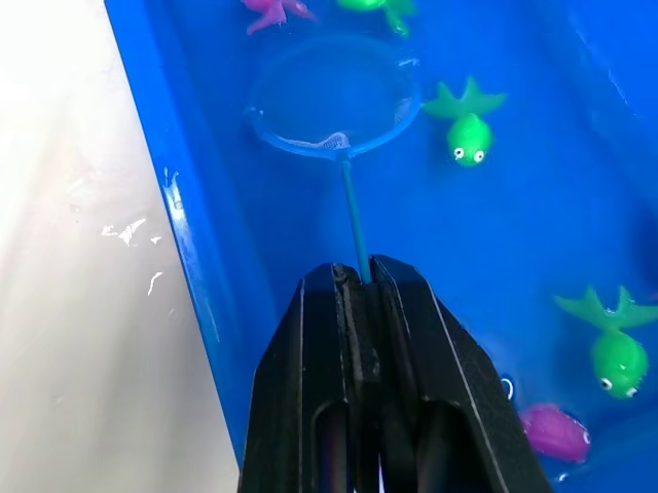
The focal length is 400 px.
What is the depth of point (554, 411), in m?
0.131
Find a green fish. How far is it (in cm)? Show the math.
Position in the image: (469, 136)
Opposite edges: (426, 101), (492, 133)
Apparent size = √((492 - 426)² + (133 - 101)²) = 73 px
True size ≈ 3.0 cm
Depth = focal length × true size / apparent size = 400 × 3.0 / 73 = 16.4 cm
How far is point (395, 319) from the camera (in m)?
0.067
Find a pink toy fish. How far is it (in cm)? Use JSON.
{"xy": [268, 20], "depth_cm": 17.3}
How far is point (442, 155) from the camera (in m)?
0.162
